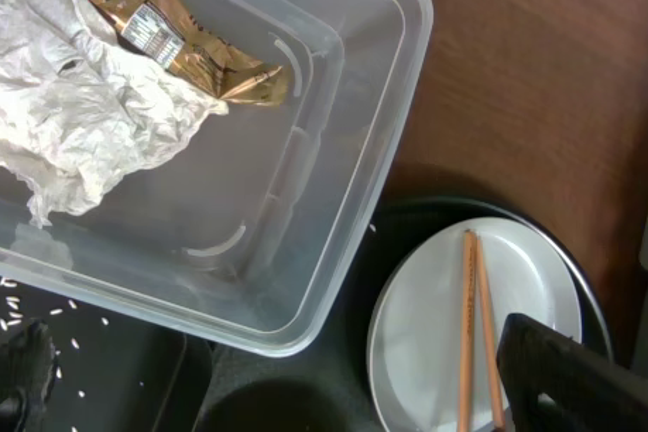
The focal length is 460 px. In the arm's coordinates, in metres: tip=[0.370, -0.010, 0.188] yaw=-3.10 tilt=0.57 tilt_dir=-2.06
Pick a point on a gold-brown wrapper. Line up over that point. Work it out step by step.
Gold-brown wrapper: pixel (168, 28)
Spot straight below the gripper: (179, 242)
Offset right in the image ≈ -0.012 m
Offset up in the image ≈ 0.120 m
Image right, in the arm's axes = (cos(yaw), sin(yaw)) = (cos(-3.10), sin(-3.10)) = (-0.999, -0.042)
Image up, in the arm's axes = (-sin(yaw), cos(yaw)) = (0.042, -0.999)
Move = offset right · image right + offset up · image up = -0.012 · (-0.999, -0.042) + 0.120 · (0.042, -0.999) = (0.017, -0.119) m
New position = tip + move = (0.370, -0.010) + (0.017, -0.119) = (0.387, -0.129) m
Distance to move = √(0.017² + (-0.119)²) = 0.120 m
Already lined up (within 0.02 m)? 0.120 ≥ 0.02, so no
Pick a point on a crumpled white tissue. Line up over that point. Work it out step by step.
Crumpled white tissue: pixel (61, 86)
Spot straight below the gripper: (179, 242)
Offset right in the image ≈ -0.064 m
Offset up in the image ≈ 0.082 m
Image right, in the arm's axes = (cos(yaw), sin(yaw)) = (cos(-3.10), sin(-3.10)) = (-0.999, -0.042)
Image up, in the arm's axes = (-sin(yaw), cos(yaw)) = (0.042, -0.999)
Move = offset right · image right + offset up · image up = -0.064 · (-0.999, -0.042) + 0.082 · (0.042, -0.999) = (0.067, -0.079) m
New position = tip + move = (0.370, -0.010) + (0.067, -0.079) = (0.437, -0.089) m
Distance to move = √(0.067² + (-0.079)²) = 0.104 m
Already lined up (within 0.02 m)? 0.104 ≥ 0.02, so no
